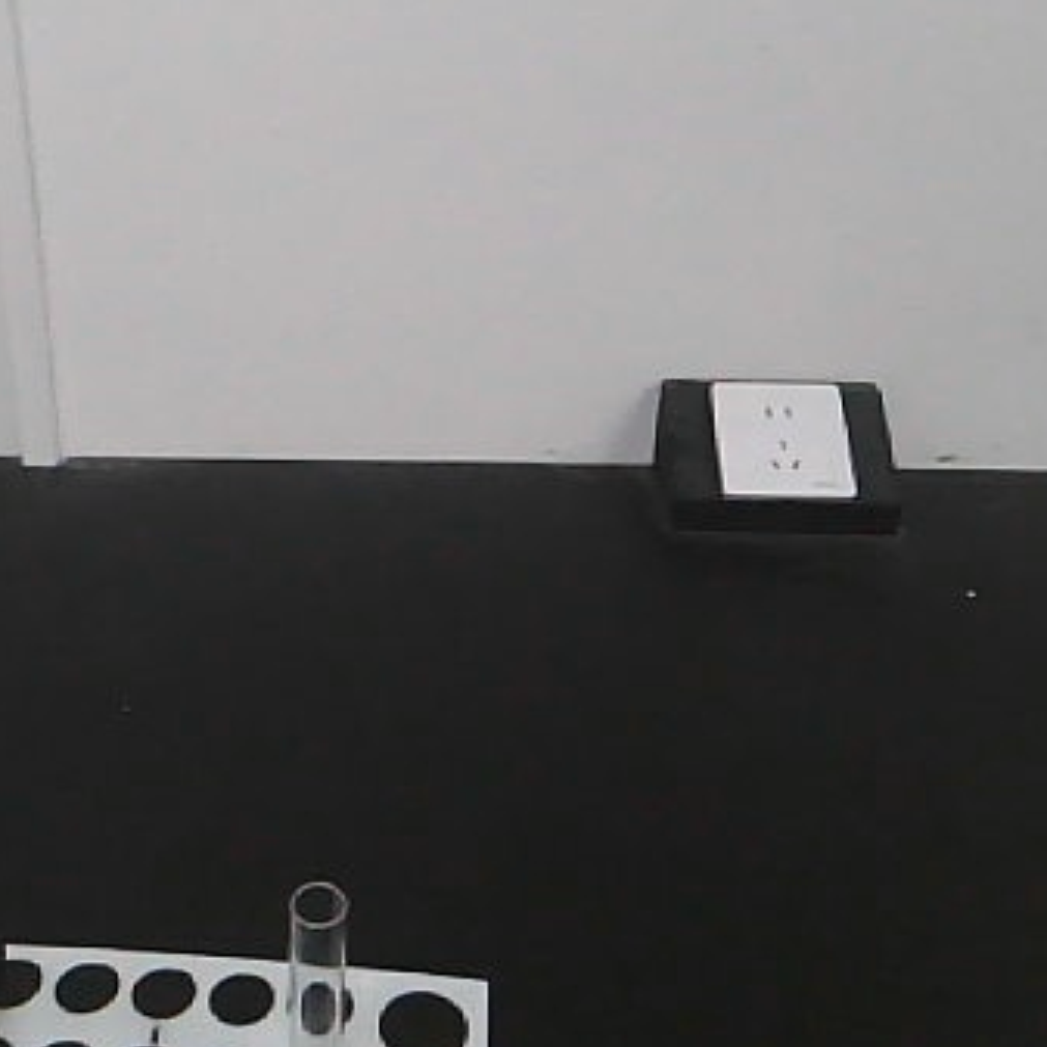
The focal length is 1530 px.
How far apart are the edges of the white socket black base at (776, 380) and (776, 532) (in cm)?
10.4
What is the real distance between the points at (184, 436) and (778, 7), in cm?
49.0
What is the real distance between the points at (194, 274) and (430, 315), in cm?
16.3
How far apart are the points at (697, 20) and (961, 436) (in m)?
0.36
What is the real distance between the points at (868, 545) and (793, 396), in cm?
11.0
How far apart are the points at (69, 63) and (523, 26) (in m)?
0.29
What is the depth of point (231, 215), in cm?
101.4
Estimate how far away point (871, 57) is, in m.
0.96
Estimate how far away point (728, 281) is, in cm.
101.6
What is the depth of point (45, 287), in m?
1.03
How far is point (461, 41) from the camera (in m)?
0.96
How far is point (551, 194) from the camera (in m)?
1.00
